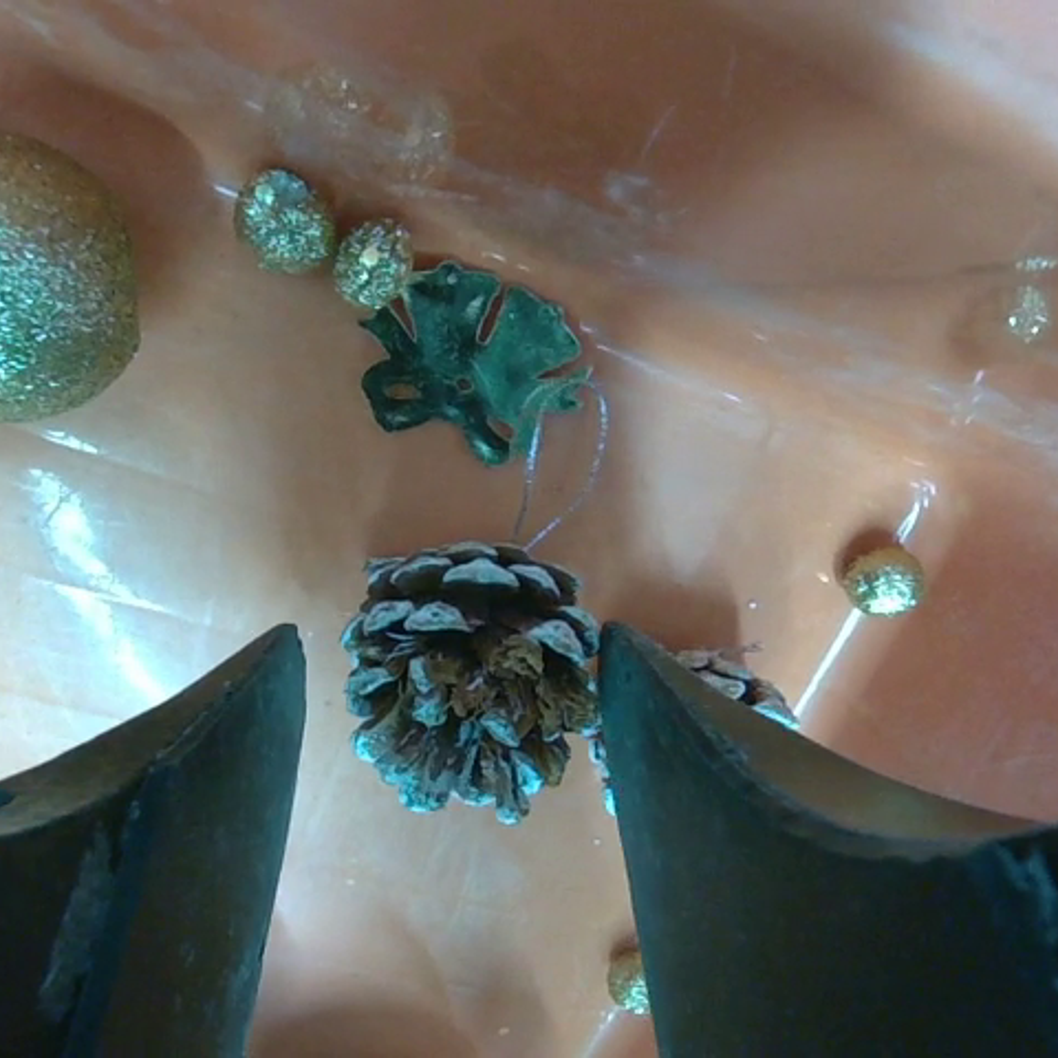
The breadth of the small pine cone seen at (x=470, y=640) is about 4.0 cm.
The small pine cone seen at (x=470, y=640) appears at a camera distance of 13.8 cm.
